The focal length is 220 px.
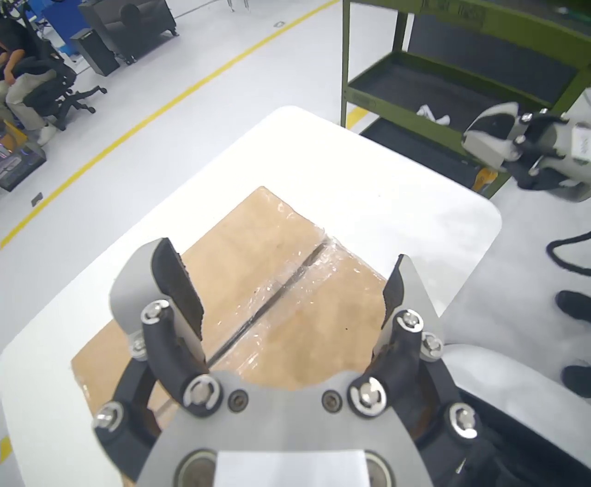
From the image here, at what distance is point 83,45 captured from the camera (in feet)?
6.932

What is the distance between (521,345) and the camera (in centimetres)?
77.2

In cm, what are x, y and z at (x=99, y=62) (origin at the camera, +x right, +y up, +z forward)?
(-217.2, 210.9, 229.0)

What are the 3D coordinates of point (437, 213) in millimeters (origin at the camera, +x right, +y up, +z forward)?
(280, 60, 406)

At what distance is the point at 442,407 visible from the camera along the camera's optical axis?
0.217ft

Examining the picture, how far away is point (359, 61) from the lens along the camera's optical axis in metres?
1.741

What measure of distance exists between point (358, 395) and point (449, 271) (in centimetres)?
39.4

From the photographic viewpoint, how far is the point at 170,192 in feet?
4.658

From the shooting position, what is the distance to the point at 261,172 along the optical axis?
0.522 metres

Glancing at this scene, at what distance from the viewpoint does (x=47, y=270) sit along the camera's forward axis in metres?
1.303

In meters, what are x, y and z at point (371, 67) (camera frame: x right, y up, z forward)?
(0.346, 0.734, 0.870)

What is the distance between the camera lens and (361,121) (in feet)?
4.678

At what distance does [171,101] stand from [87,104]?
114.0 centimetres

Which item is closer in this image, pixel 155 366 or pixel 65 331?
pixel 155 366

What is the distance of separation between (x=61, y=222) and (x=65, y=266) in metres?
0.396

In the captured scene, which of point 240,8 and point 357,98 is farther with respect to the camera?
point 240,8

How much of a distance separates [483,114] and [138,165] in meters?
1.951

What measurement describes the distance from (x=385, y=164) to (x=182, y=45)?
125.99 inches

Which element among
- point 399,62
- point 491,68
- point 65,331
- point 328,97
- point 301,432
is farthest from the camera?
point 328,97

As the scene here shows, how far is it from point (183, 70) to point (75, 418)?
2791 millimetres

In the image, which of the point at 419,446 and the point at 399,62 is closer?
the point at 419,446

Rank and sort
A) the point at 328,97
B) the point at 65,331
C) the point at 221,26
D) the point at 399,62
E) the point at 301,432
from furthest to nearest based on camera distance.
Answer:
1. the point at 221,26
2. the point at 328,97
3. the point at 399,62
4. the point at 65,331
5. the point at 301,432

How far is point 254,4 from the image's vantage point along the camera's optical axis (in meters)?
2.629
